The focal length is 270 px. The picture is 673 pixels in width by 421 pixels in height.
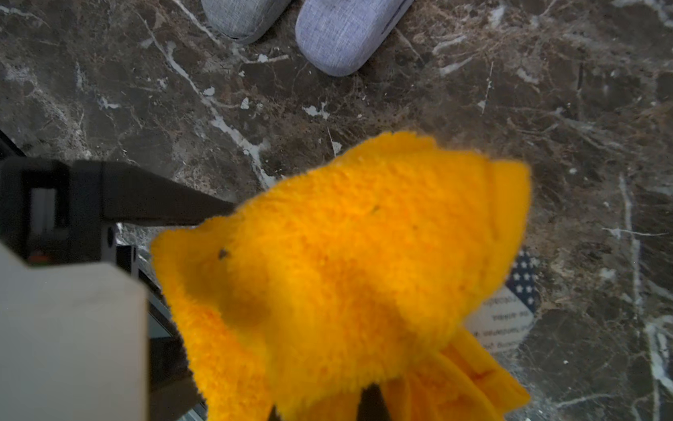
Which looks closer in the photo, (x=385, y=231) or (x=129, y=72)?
(x=385, y=231)

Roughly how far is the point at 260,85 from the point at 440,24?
0.494ft

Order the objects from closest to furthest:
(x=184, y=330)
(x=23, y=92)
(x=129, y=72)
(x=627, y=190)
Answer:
1. (x=184, y=330)
2. (x=627, y=190)
3. (x=129, y=72)
4. (x=23, y=92)

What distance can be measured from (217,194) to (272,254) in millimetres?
208

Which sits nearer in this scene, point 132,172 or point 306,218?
point 306,218

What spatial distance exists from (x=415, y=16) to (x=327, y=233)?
0.21m

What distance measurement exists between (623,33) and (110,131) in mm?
434

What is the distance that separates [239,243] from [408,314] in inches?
1.74

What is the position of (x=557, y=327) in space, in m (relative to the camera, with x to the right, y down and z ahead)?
(0.156, 0.077, 0.195)

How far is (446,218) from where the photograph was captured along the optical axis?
0.206 ft

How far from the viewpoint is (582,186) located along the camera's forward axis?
0.622ft

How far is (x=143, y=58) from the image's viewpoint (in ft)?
0.86

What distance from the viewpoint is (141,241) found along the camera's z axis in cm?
26.9

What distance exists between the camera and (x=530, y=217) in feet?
0.64

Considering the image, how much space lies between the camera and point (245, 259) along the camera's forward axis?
0.221 feet

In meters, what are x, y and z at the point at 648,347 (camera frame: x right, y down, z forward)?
(0.206, 0.085, 0.185)

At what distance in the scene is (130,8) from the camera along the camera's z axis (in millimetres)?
262

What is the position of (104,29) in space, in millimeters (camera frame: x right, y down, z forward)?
(-241, -174, 270)

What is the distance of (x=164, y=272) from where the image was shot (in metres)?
0.09

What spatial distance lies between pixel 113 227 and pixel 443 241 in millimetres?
119

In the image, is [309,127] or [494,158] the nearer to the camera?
[494,158]

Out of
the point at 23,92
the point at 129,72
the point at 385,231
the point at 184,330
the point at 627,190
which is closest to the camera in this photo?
the point at 385,231

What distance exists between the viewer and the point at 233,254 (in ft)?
0.23
